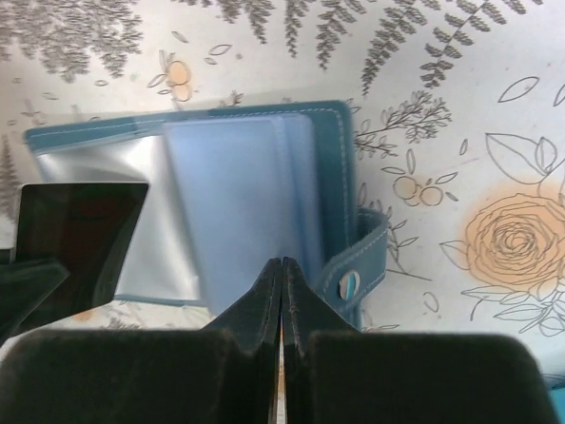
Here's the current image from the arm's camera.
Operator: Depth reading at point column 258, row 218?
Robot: about 0.152 m
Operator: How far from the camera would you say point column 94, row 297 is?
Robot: about 0.203 m
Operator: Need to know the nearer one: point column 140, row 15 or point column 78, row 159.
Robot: point column 140, row 15
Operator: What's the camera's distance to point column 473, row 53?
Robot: about 0.124 m
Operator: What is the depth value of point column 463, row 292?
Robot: about 0.157 m
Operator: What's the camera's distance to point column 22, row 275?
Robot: about 0.154 m
